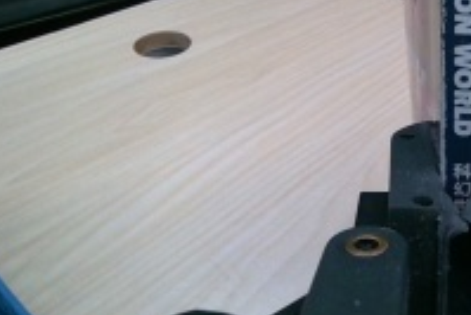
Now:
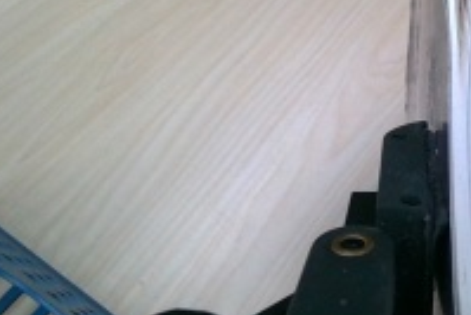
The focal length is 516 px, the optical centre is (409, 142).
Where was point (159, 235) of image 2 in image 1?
[141, 278]
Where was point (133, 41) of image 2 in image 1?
[165, 97]
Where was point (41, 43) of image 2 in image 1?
[72, 87]
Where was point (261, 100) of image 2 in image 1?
[283, 164]
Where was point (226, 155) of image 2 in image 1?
[235, 208]
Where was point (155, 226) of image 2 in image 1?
[138, 267]
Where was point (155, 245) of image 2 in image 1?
[132, 287]
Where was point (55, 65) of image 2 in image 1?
[80, 105]
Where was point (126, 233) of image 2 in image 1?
[103, 270]
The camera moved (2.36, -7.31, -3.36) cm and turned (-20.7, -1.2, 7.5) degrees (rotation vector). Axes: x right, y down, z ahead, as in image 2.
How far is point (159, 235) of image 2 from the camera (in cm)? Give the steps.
Same point in image 1: (141, 278)
Lens distortion: small
Corrected for the turn = (141, 278) rotated by (20.7, 1.2, -7.5) degrees = (172, 120)
Disparity in y = 120 - 235 = -115 px
Pixels from centre = 120 - 142 = -22 px
Depth = (focal length · move down - pixels from centre · move ahead) / disparity = (516 · (-7.31) - (-22) · (-3.36)) / (-115) = (-3771.96 - 73.92) / (-115) = -3845.88 / (-115) = 33.4 cm
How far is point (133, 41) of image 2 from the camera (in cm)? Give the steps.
Same point in image 1: (165, 97)
Lens distortion: small
Corrected for the turn = (165, 97) rotated by (20.7, 1.2, -7.5) degrees = (140, -68)
Disparity in y = -68 - 41 = -109 px
Pixels from centre = -68 - 142 = -210 px
Depth = (focal length · move down - pixels from centre · move ahead) / disparity = (516 · (-7.31) - (-210) · (-3.36)) / (-109) = (-3771.96 - 705.6) / (-109) = -4477.56 / (-109) = 41.1 cm
